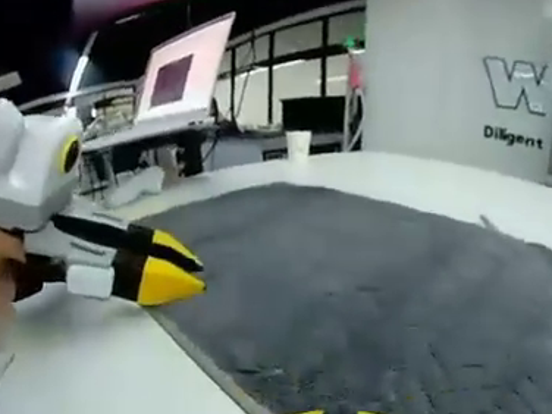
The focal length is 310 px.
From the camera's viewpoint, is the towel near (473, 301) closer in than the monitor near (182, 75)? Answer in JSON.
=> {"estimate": true}
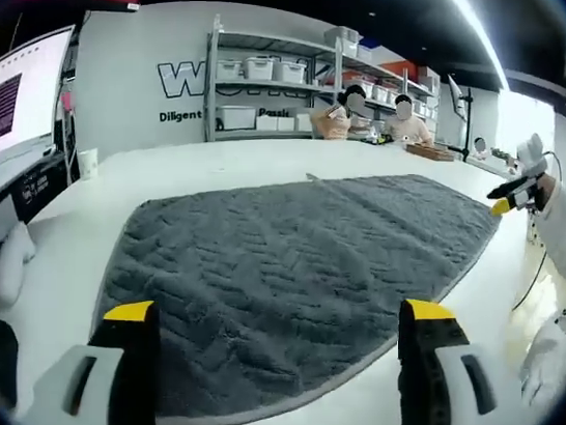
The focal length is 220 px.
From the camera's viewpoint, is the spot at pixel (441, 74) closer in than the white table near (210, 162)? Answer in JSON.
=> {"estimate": false}
